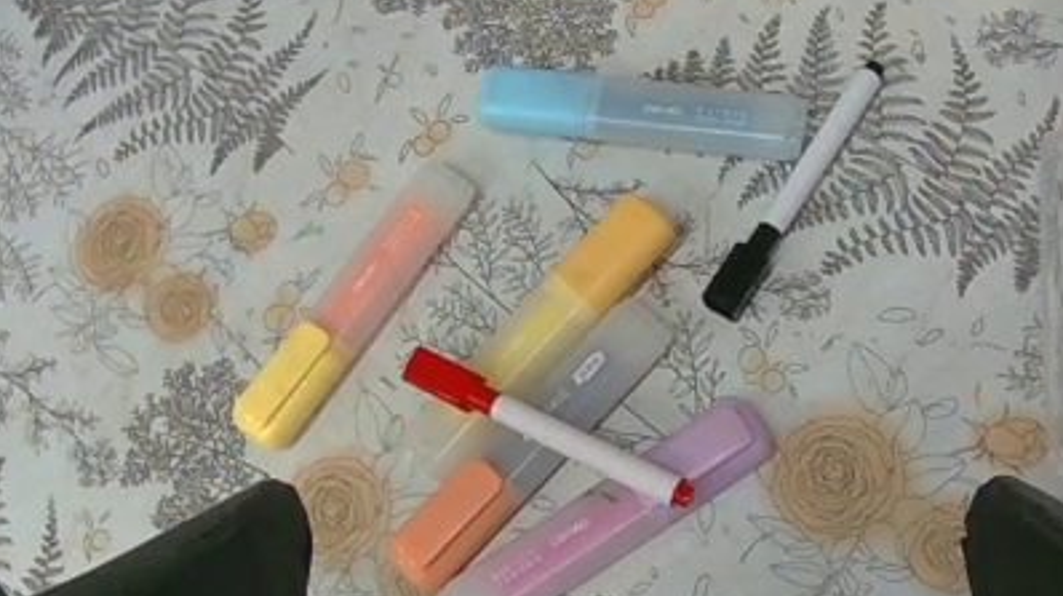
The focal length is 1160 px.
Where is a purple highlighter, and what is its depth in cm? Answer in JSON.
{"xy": [610, 522], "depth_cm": 36.6}
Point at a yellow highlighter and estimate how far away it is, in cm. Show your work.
Position in the image: (359, 303)
Edge pixels: (251, 439), (457, 176)
Apparent size = sqrt((457 - 251)**2 + (439 - 176)**2) = 334 px
True size ~ 11.7 cm
Distance from the camera = focal length * true size / apparent size = 1160 * 11.7 / 334 = 40.6 cm
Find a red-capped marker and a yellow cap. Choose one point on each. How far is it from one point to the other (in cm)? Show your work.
Red-capped marker: pixel (436, 375), depth ~ 37.8 cm
Yellow cap: pixel (303, 375), depth ~ 39.9 cm
Gap across the image ~ 5.0 cm
Depth gap = 39.9 - 37.8 = 2.1 cm
Total distance = sqrt(gap across the image**2 + depth gap**2) = sqrt(5.0**2 + 2.1**2) = 5.4 cm
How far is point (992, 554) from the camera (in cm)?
13.8
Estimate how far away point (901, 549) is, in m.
0.360
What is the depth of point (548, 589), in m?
0.366
